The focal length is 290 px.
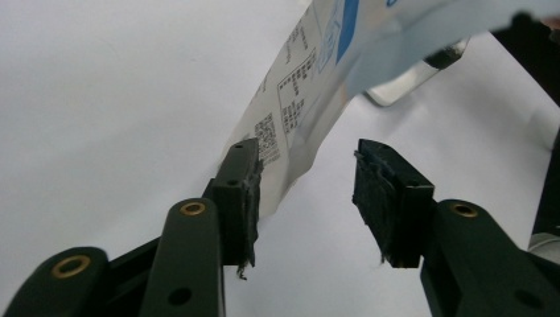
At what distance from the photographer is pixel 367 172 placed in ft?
0.33

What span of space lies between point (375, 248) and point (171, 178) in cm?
15.6

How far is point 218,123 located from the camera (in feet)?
0.67

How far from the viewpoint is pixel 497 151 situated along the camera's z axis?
358mm

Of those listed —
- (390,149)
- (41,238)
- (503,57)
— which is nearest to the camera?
(390,149)

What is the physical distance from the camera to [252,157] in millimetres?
92

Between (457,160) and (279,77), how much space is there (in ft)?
0.90

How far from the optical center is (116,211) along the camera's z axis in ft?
0.51

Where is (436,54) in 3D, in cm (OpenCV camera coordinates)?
(12.5, -8.2, 22.5)

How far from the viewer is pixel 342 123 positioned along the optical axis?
259mm

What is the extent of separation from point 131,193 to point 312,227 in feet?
0.39

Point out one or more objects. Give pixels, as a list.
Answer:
- pouch (297, 99)

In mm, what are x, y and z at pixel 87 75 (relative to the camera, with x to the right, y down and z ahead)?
(-121, -52, 179)

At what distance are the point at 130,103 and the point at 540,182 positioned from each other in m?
0.48

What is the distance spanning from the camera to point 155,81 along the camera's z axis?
0.20 meters

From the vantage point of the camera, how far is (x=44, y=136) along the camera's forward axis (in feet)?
0.51

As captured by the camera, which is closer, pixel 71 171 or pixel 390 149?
pixel 390 149

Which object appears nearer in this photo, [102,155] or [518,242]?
[102,155]
